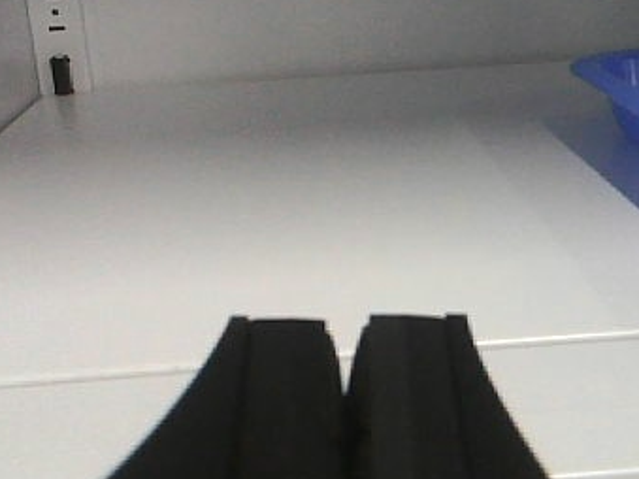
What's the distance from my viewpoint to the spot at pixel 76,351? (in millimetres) Approximately 257 millimetres
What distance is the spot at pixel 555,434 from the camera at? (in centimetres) Approximately 20.8 centimetres
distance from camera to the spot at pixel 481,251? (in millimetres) Approximately 302 millimetres
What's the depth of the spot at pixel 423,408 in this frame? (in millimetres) Approximately 92 millimetres
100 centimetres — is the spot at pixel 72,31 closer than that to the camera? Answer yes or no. Yes
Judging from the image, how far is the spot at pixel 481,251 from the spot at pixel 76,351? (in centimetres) Approximately 12.9 centimetres
